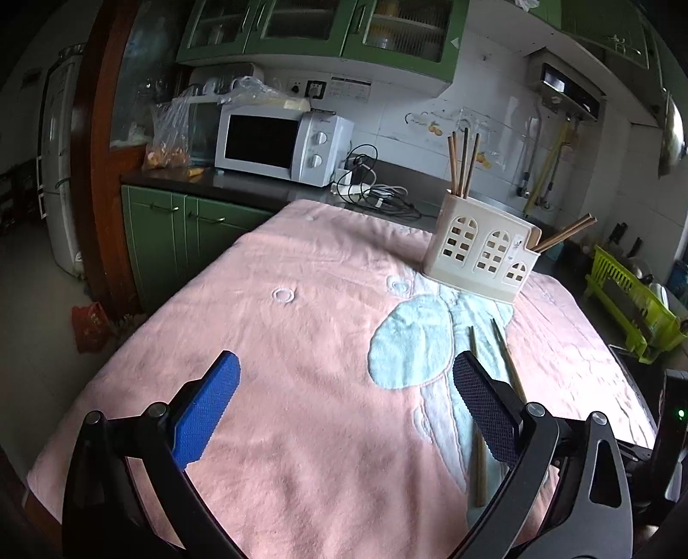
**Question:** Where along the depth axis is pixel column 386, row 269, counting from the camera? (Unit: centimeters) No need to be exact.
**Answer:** around 41 centimeters

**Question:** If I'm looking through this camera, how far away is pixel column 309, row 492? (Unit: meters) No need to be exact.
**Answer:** around 0.13 meters

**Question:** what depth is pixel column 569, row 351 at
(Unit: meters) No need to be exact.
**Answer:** around 0.32 meters

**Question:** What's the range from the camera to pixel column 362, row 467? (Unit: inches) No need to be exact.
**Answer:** around 6 inches

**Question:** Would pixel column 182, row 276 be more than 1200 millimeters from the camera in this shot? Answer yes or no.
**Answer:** no

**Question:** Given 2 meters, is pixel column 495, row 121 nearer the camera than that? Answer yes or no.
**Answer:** yes

